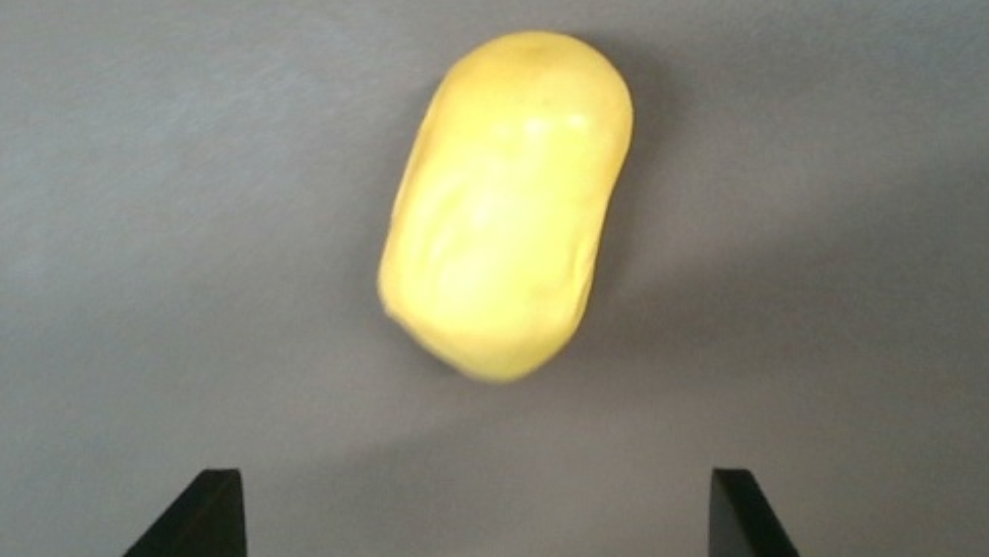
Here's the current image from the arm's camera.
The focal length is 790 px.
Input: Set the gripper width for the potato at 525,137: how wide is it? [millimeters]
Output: 56mm.
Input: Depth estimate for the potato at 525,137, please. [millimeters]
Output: 203mm.
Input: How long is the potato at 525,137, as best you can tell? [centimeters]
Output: 9.5cm.
